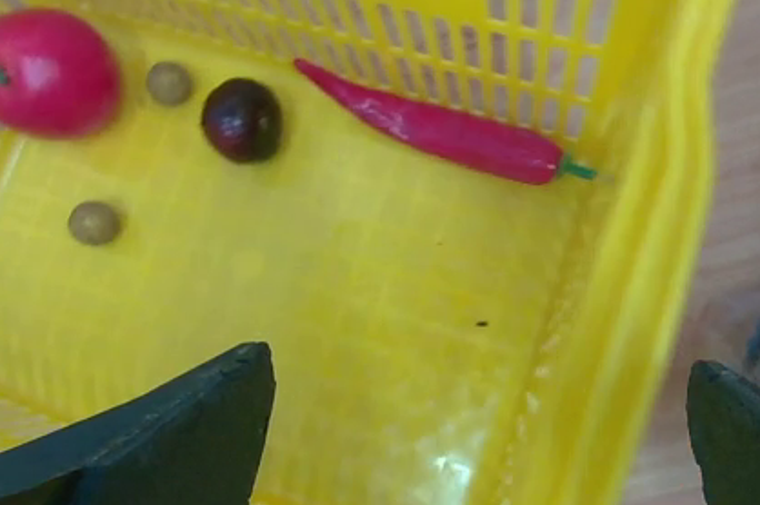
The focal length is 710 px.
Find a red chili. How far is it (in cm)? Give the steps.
Pixel: (433, 131)
Edges: (332, 97), (566, 169)
Size in pixels = sqrt((566 - 332)**2 + (169 - 97)**2) = 245 px
True size ~ 14.3 cm
Depth = focal length * true size / size in pixels = 710 * 14.3 / 245 = 41.4 cm
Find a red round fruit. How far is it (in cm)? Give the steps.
Pixel: (42, 71)
Edges: (44, 9), (44, 135)
Size in pixels = 135 - 9 = 126 px
True size ~ 7.3 cm
Depth = focal length * true size / size in pixels = 710 * 7.3 / 126 = 41.1 cm
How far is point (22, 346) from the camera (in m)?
0.451
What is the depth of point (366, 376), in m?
0.420
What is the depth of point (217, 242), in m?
0.446
